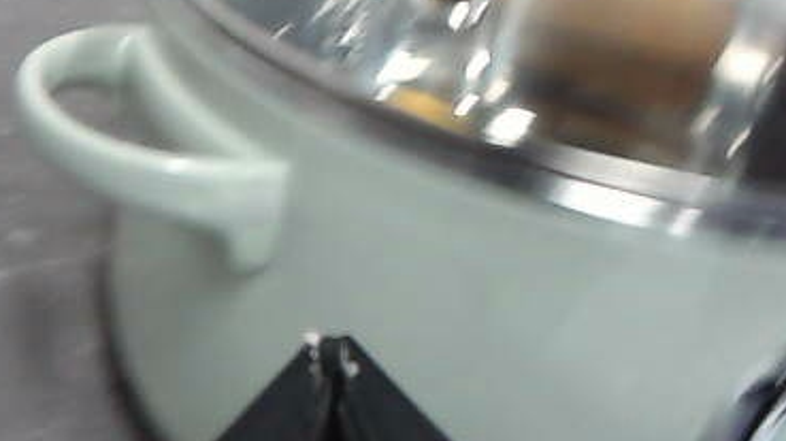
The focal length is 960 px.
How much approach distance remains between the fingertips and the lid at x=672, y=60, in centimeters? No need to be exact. Approximately 20 cm.
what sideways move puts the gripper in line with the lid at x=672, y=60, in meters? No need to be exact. Close to 0.11 m to the right.
